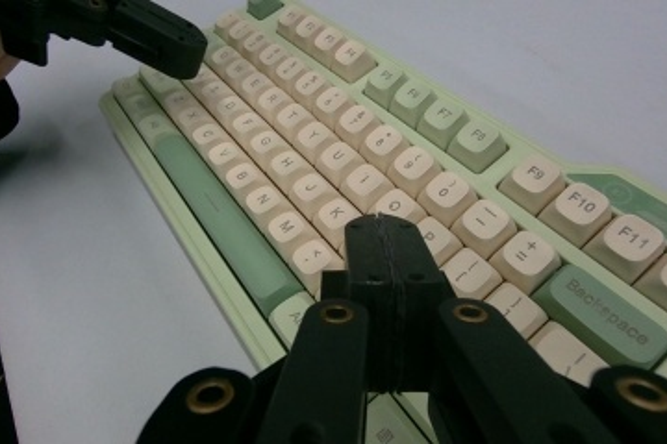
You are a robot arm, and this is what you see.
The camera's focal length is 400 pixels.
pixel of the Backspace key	604,315
